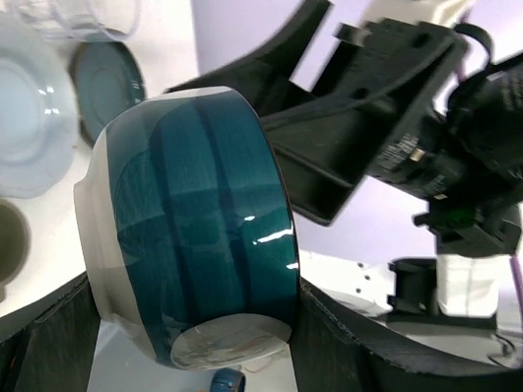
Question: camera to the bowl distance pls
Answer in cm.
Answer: 11.0 centimeters

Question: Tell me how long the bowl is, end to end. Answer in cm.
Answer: 9.4 centimeters

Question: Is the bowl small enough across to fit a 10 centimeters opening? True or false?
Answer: true

